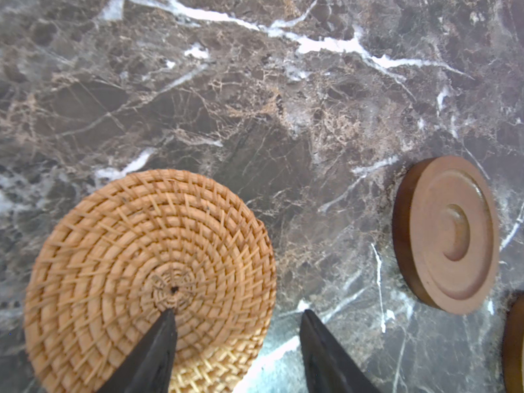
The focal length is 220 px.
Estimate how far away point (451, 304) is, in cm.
15.4
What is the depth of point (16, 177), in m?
0.09
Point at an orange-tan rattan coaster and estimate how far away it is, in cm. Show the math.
Location: (148, 265)
Endpoints: (29, 281), (276, 281)
Apparent span = 276 - 29 = 247 px
Actual span ≈ 10.5 cm
Distance = focal length × actual span / apparent span = 220 × 10.5 / 247 = 9.4 cm
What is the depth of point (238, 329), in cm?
10.9
